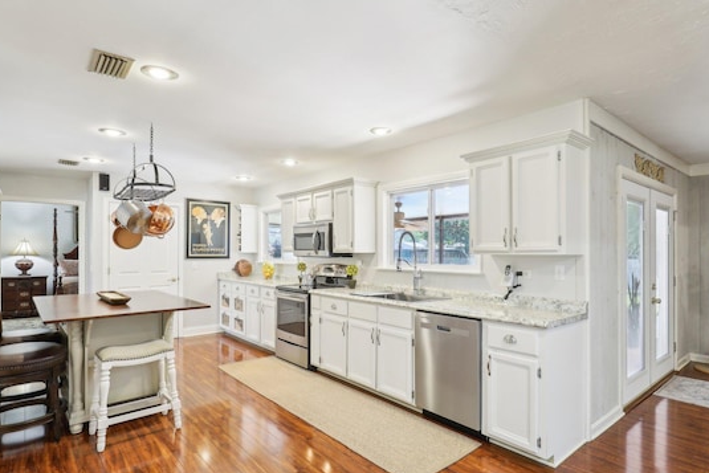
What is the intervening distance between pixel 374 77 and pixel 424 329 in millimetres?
1869

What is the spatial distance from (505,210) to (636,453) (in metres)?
1.87

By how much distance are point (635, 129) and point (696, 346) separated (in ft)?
10.7

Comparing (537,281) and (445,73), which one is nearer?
(445,73)

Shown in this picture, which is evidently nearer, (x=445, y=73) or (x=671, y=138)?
(x=445, y=73)

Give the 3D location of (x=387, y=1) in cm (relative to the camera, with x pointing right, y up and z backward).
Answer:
(15, 106, -188)

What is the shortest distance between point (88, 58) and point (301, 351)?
3.32 meters

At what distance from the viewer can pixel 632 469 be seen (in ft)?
8.05

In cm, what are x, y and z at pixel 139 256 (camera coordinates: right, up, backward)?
(-320, -31, -616)

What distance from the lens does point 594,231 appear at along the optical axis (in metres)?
2.99

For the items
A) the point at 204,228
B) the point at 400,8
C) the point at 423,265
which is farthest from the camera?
the point at 204,228

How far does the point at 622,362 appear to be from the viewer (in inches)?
130

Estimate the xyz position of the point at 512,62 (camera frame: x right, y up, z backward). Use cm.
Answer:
(94, 102, -244)

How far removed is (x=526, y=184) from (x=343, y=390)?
8.12 ft

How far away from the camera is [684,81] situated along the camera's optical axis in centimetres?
264

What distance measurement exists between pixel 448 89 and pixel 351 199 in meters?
1.94

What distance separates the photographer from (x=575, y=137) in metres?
2.78

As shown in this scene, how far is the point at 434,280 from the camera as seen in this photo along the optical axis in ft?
13.2

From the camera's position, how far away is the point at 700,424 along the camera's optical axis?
3.11m

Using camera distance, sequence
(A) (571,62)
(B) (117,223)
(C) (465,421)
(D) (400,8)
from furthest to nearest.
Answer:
(B) (117,223) > (C) (465,421) > (A) (571,62) > (D) (400,8)

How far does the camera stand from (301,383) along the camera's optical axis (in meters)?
4.08

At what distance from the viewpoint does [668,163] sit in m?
4.35

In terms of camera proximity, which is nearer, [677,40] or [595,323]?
[677,40]
